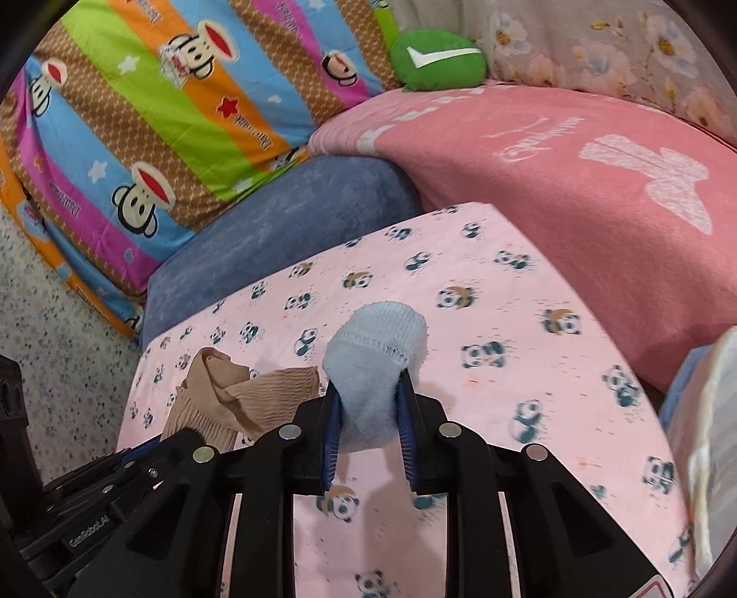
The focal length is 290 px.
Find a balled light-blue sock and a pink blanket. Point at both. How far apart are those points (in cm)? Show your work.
Balled light-blue sock: pixel (382, 339), depth ~ 11.5 cm
Pink blanket: pixel (597, 223), depth ~ 23.9 cm
Gap across the image ~ 27.8 cm
Depth gap = 23.9 - 11.5 = 12.4 cm
Straight-line distance = sqrt(gap across the image**2 + depth gap**2) = sqrt(27.8**2 + 12.4**2) = 30.4 cm
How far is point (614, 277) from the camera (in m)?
0.251
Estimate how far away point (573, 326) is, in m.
0.194
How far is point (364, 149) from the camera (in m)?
0.605
